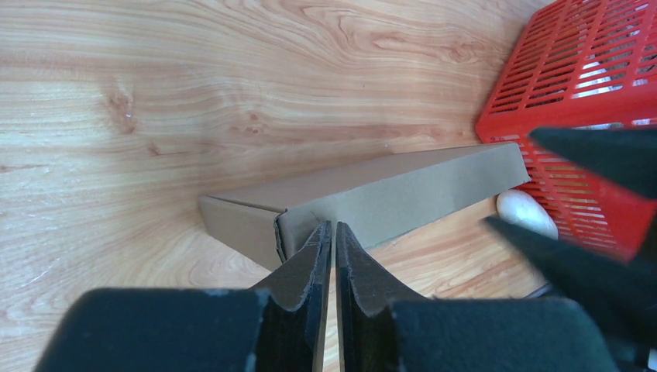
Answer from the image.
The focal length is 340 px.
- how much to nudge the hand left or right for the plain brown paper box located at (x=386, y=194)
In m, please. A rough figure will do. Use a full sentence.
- To be in line with the plain brown paper box located at (x=386, y=194), the fingertips should slide 0.03m to the right.
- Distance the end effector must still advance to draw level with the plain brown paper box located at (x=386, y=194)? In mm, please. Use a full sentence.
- Measured along the approach axis, the fingertips are short of the plain brown paper box located at (x=386, y=194) by 25mm.
